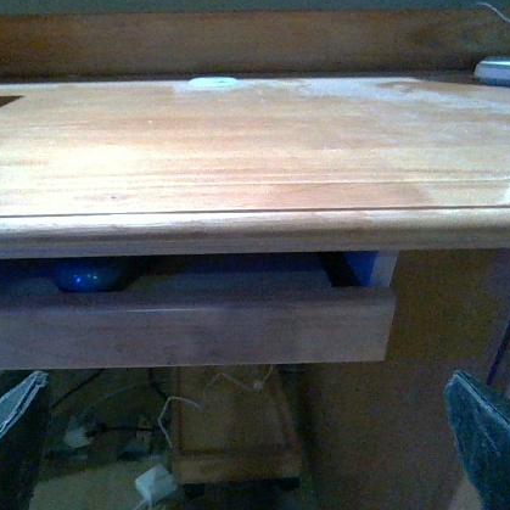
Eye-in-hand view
Question: How far is it from the fingertips to the mouse @ 93,275 in cm? Round it. Return JSON.
Answer: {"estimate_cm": 22}

Question: gripper to the shallow drawer @ 108,331: go left or go right? Return JSON.
Answer: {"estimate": "left"}

Question: How far away along the pointing direction is the shallow drawer @ 108,331 from the gripper fingertips in cm? Round it. Return JSON.
Answer: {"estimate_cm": 17}

